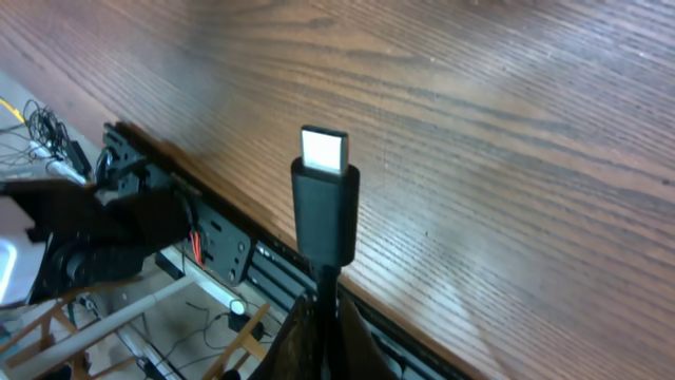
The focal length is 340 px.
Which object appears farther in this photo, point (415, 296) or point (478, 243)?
point (415, 296)

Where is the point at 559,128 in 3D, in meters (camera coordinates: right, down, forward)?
(0.138, -0.037, 0.208)

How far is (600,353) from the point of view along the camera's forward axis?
0.229 m

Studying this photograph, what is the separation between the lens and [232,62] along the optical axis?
0.315 meters

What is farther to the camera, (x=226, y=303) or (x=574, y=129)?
(x=226, y=303)

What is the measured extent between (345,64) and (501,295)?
8.20 inches

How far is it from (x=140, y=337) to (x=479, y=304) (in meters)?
2.467

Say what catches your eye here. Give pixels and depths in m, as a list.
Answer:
- charger (324, 215): 0.080 m

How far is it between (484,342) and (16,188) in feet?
1.186

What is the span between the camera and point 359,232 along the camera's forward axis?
29.6 cm

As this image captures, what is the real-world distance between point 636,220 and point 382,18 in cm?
20.5

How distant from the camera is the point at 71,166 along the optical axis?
2.248 metres

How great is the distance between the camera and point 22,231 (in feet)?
0.702

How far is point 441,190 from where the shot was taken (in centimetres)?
25.3

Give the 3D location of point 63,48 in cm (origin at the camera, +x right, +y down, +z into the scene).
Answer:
(-35.4, -18.4, 44.3)

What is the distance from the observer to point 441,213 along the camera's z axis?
10.14 inches

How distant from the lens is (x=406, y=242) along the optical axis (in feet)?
0.911

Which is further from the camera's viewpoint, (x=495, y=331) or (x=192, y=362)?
(x=192, y=362)
